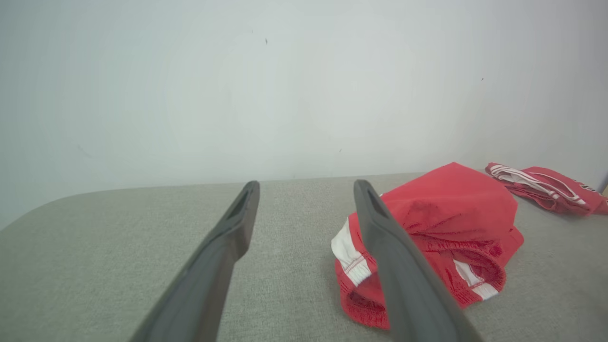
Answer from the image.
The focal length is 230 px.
<question>Which is closer to where the photo was taken from, the surface at (138, 218) or the surface at (152, 285)?</question>
<answer>The surface at (152, 285).</answer>
<question>Give me the depth of the surface at (311, 268). Answer in inches.</question>
<answer>Roughly 9.6 inches.</answer>
<question>Measure how far the surface at (319, 303) and the surface at (138, 218) are from each other. Answer in inches.</question>
<answer>Roughly 10.8 inches.</answer>
<question>Which is the closer of the two, the surface at (319, 303) or the surface at (451, 44)?</question>
<answer>The surface at (319, 303).</answer>
